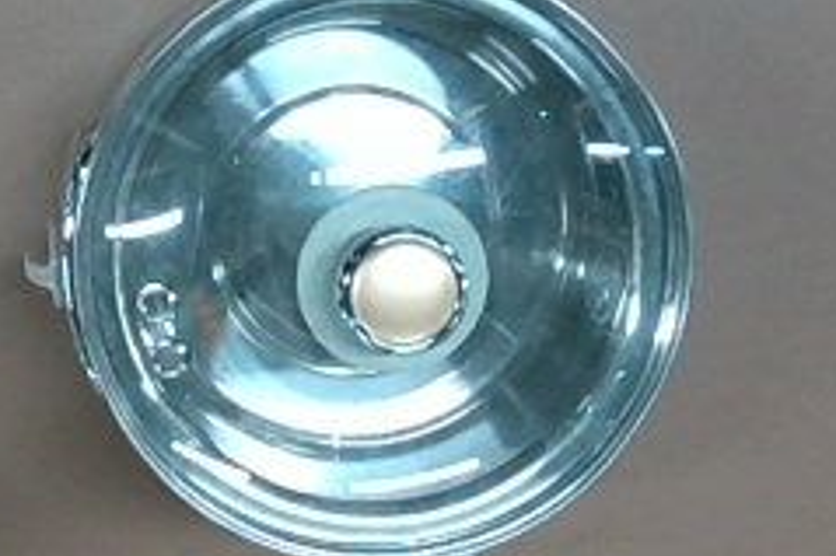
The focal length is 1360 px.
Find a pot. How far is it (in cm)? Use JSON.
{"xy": [369, 264], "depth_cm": 47.3}
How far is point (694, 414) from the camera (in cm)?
67.2
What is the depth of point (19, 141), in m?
0.642
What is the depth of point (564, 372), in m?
0.579
